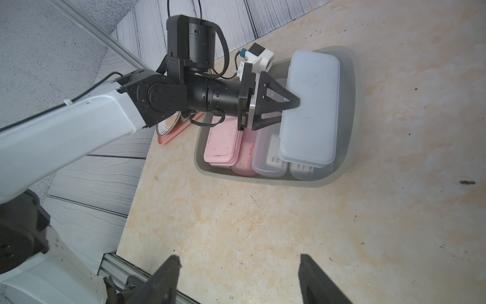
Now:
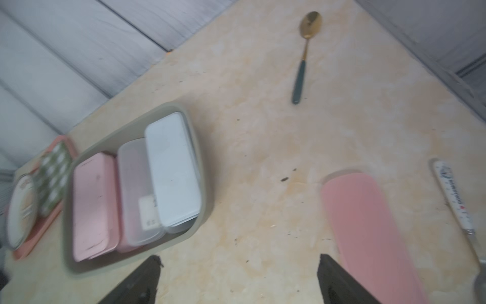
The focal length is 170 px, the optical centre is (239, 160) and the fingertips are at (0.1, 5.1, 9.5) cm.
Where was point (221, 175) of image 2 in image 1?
[362, 145]
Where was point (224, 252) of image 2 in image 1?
[337, 221]
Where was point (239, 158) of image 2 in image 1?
[398, 134]
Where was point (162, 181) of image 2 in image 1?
[296, 114]
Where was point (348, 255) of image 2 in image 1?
out of view
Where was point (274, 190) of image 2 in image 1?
[441, 189]
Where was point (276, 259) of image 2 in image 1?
[405, 261]
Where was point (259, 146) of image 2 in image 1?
[438, 129]
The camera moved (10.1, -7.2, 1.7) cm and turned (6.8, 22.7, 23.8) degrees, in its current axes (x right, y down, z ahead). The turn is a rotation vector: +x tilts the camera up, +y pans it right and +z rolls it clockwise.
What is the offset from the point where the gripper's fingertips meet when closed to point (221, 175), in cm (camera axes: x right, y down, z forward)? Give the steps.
Same point in image 1: (362, 145)
Lens distortion: small
With the camera's turn undone = (362, 145) rotated by (-6.8, -22.7, -23.8) degrees = (270, 138)
Shift in x = 270 − 221 = 49 px
Pixels from centre = 270 − 239 = 31 px
Depth = (focal length × move right − pixels from centre × move ahead) ÷ shift = (170 × 10.1 − 31 × 1.7) ÷ 49 = (1717 − 52.7) ÷ 49 = 1664.3 ÷ 49 = 34.0 cm
Right of the camera = (x − centre x) × depth ÷ focal length = (221 − 239) × 34.0 ÷ 170 = -3.6 cm
Down from the camera = (y − centre y) × depth ÷ focal length = (175 − 160) × 34.0 ÷ 170 = 3.0 cm
From the fingertips = (right, down, depth) − fingertips = (-3.6, 3.0, 34.0) − (0.1, 5.1, 9.5) = (-3.7, -2.1, 24.5) cm
Between the fingers? no
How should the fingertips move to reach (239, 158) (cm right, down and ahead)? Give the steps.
Same point in image 1: (398, 134)
Lens distortion: small
With the camera's turn undone = (398, 134) rotated by (-6.8, -22.7, -23.8) degrees = (288, 122)
Shift in x = 288 − 239 = 49 px
Pixels from centre = 288 − 239 = 49 px
Depth = (focal length × move right − pixels from centre × move ahead) ÷ shift = (170 × 10.1 − 49 × 1.7) ÷ 49 = (1717 − 83.3) ÷ 49 = 1633.7 ÷ 49 = 33.3 cm
Right of the camera = (x − centre x) × depth ÷ focal length = (239 − 239) × 33.3 ÷ 170 = 0.0 cm
Down from the camera = (y − centre y) × depth ÷ focal length = (158 − 160) × 33.3 ÷ 170 = -0.4 cm
From the fingertips = (right, down, depth) − fingertips = (0.0, -0.4, 33.3) − (0.1, 5.1, 9.5) = (-0.1, -5.5, 23.8) cm
Between the fingers? no
